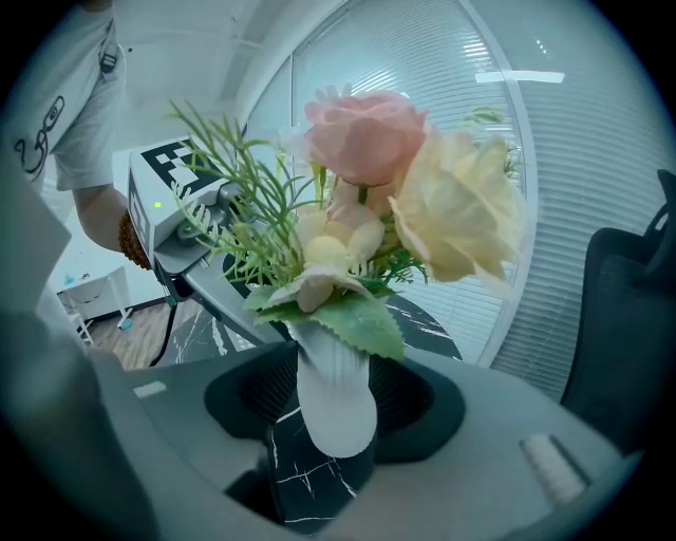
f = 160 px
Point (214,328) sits 420 mm from the camera.
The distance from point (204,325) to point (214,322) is 40 mm.
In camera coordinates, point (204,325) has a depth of 421 mm.
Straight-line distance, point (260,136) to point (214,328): 1679 mm.
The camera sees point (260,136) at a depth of 1203 mm.
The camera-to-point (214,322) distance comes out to 438 mm.
